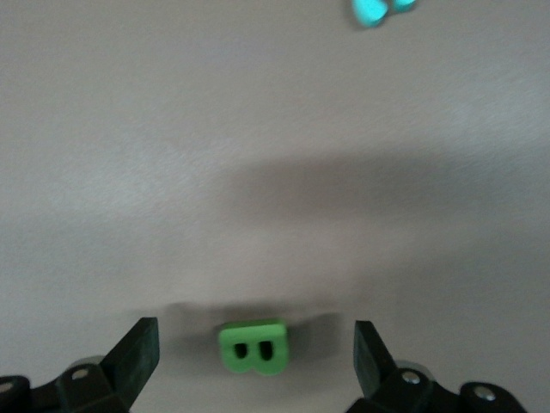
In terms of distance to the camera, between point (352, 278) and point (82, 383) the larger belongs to point (352, 278).
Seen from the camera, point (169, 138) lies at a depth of 15.6 cm.
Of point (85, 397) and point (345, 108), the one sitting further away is point (345, 108).
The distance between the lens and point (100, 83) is 15.4 cm.
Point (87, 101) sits 15.5 cm from the camera.
